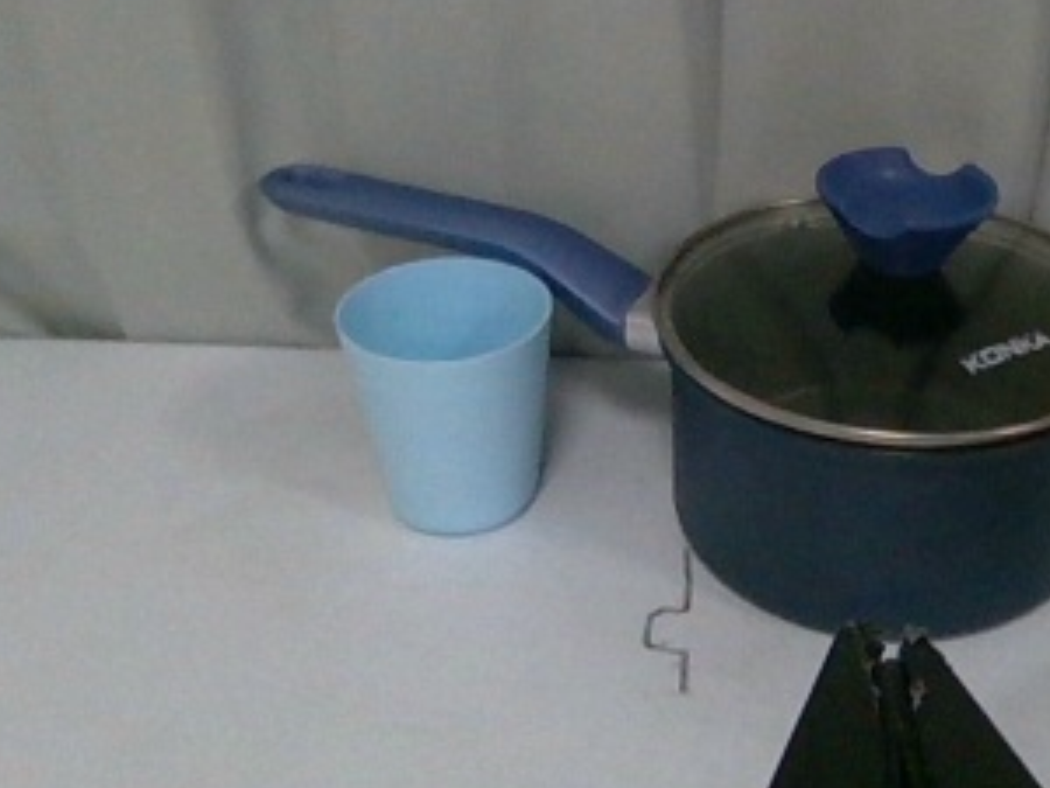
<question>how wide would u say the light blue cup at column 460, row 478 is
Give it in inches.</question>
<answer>About 2.6 inches.</answer>
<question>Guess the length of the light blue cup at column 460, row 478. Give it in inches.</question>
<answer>That's around 4.1 inches.</answer>
